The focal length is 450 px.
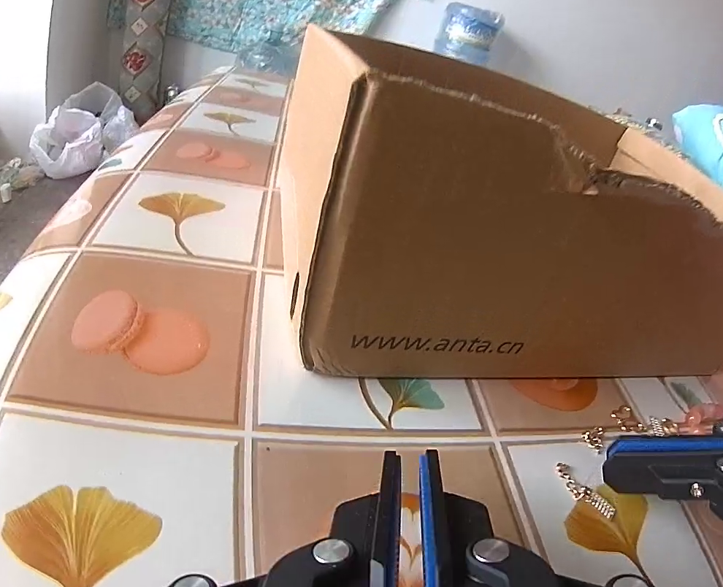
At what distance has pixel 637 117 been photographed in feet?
6.795

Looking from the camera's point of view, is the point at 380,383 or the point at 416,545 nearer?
the point at 416,545

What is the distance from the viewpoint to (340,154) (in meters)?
0.121

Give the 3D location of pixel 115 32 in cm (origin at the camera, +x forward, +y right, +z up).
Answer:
(142.5, -103.8, 111.2)

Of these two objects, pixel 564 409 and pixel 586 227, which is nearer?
pixel 586 227

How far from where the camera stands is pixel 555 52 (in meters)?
1.856

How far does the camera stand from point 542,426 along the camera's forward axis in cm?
17.9

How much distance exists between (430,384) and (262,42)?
74.31 inches

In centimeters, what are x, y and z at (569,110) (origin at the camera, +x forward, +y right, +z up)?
(33.7, 17.3, 16.5)

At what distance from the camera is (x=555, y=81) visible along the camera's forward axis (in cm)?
194.8

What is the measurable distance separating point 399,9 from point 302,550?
6.923ft

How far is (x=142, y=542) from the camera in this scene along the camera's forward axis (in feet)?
0.341

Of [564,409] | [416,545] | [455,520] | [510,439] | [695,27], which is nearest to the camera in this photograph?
[455,520]

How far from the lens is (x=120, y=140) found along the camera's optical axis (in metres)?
1.336

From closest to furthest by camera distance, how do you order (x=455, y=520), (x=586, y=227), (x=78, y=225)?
(x=455, y=520)
(x=586, y=227)
(x=78, y=225)

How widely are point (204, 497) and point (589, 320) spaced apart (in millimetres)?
169

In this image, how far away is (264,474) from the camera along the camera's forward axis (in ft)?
0.440

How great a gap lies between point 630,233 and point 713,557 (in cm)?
15.3

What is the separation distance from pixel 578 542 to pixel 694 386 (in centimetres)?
17.6

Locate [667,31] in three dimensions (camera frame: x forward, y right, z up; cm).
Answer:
(175.2, 161.1, 156.0)

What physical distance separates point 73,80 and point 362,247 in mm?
1778

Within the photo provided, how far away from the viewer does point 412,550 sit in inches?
4.80

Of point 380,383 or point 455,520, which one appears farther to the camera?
point 380,383
